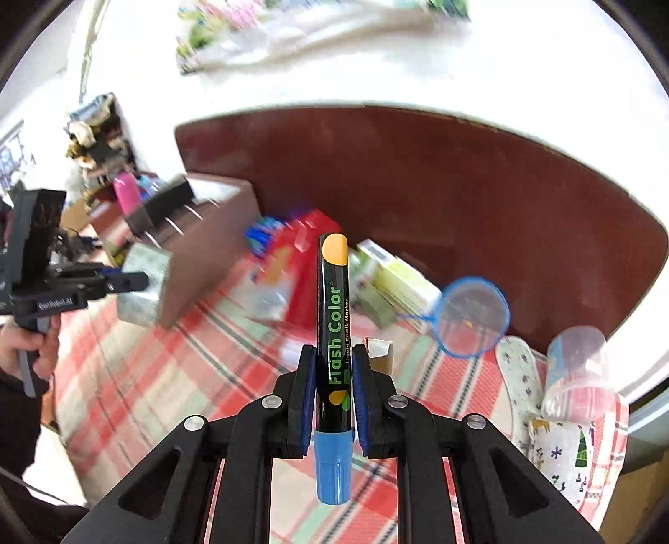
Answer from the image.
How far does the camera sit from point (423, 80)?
177 millimetres
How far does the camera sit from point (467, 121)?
175 millimetres
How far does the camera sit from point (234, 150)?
362 millimetres
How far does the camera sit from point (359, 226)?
327 millimetres
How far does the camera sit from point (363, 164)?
264 millimetres
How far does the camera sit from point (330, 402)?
102 millimetres
